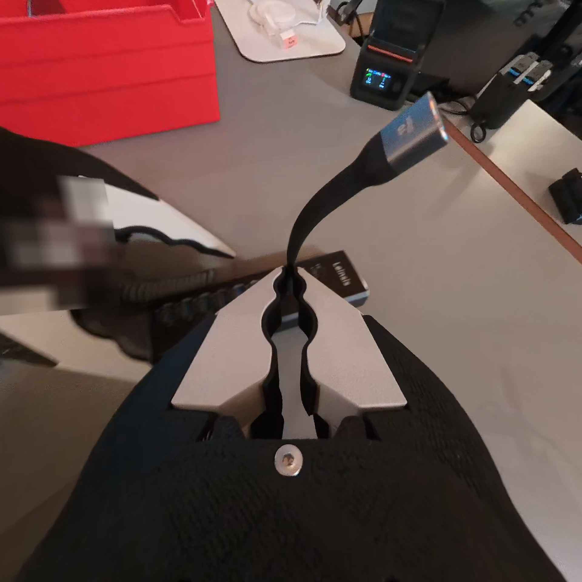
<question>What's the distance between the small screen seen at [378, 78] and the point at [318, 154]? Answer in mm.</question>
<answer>131 mm</answer>
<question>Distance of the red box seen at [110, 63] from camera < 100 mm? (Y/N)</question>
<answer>N</answer>
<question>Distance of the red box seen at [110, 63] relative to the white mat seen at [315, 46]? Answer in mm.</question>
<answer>310 mm</answer>
